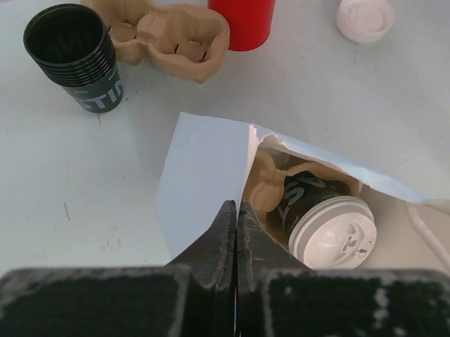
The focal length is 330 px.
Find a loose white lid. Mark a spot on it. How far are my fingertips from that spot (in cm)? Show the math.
Where the fingertips would meet: pixel (237, 208), depth ≈ 14.9 cm
Loose white lid: pixel (365, 15), depth ≈ 55.4 cm
Ahead = object depth - fingertip depth = 55.4 - 14.9 = 40.5 cm
Right of the fingertips ≈ 21.1 cm
Down from the fingertips ≈ -27.6 cm
Distance = √(ahead² + right² + down²) = √(40.5² + 21.1² + (-27.6)²) = 53.4 cm
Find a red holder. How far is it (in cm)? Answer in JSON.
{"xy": [244, 8], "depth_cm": 46.2}
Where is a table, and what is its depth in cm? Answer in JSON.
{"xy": [5, 183], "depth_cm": 44.1}
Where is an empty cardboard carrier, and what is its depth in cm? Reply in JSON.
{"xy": [167, 32], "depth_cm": 47.4}
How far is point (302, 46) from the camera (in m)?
0.553
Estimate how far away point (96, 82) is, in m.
0.402
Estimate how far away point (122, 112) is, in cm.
48.9
